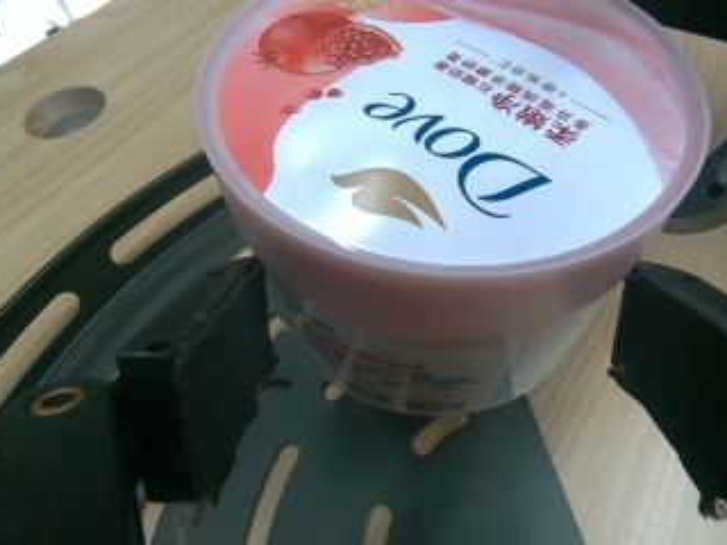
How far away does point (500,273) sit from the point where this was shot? 6.3 centimetres.
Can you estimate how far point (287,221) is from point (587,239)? 4.2 centimetres.
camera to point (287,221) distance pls 7.1 centimetres.
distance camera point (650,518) 15.8 centimetres.
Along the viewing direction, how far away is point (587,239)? 6.6 centimetres.
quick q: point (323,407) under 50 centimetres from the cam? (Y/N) Y.
